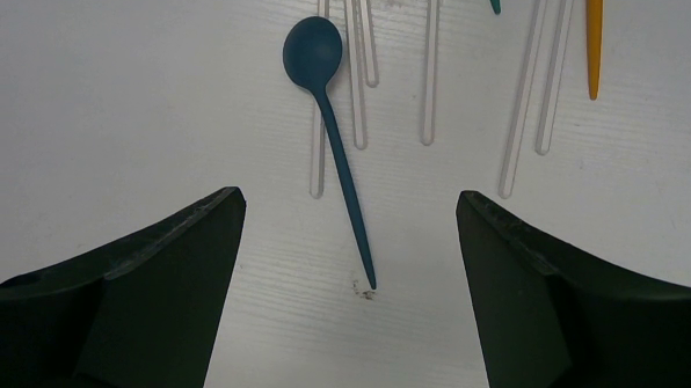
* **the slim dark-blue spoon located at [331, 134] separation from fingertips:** 14 cm
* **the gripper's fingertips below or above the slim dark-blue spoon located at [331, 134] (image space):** below
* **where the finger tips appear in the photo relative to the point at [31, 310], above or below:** above
